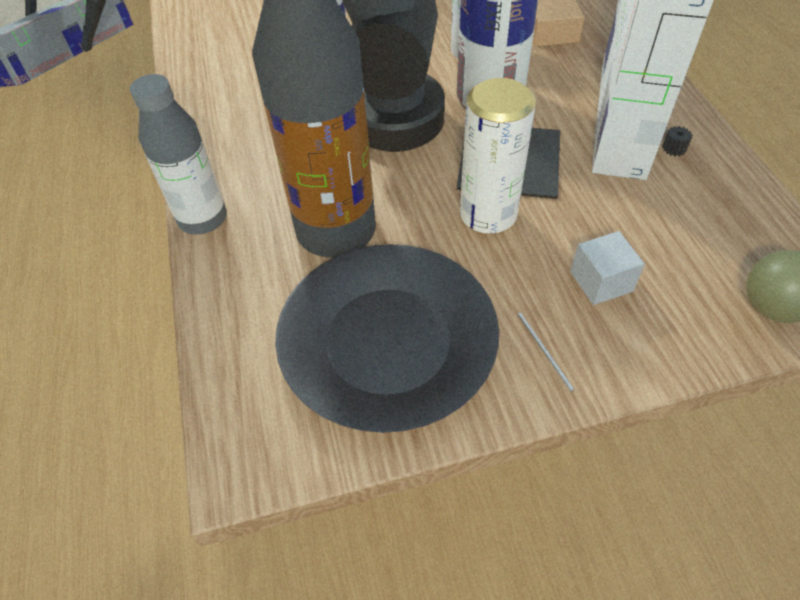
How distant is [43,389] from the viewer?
1.383 meters

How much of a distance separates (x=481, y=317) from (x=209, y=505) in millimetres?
248

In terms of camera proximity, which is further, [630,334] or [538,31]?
[538,31]

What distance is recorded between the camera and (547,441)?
0.484 m

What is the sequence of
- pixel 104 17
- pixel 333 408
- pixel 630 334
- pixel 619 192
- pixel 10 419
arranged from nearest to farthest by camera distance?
pixel 333 408
pixel 630 334
pixel 619 192
pixel 104 17
pixel 10 419

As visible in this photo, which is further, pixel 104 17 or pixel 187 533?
pixel 187 533

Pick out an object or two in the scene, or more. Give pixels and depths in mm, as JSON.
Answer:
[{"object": "cube", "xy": [606, 267], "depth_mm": 518}, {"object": "can", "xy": [495, 153], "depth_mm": 513}]

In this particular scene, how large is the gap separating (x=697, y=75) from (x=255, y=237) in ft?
5.917

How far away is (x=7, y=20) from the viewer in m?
2.154

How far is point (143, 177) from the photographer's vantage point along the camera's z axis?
5.781ft

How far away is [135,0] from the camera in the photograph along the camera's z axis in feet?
7.566

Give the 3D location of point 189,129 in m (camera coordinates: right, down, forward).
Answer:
(-0.172, -0.140, 0.530)

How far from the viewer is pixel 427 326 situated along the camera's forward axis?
532mm

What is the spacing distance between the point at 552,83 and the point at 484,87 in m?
0.252

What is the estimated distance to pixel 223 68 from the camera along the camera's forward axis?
0.760 m

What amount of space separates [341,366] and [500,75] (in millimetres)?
343

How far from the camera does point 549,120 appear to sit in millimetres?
686

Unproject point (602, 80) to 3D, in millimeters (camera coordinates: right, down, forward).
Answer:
(220, -238, 702)
